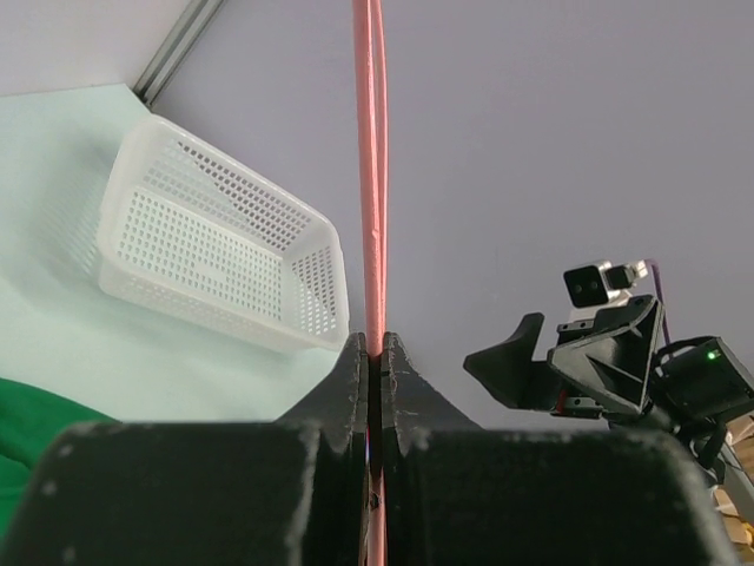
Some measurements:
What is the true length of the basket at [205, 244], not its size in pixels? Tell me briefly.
Estimated 35.6 cm.
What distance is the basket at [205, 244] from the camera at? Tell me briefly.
Roughly 69.1 cm.
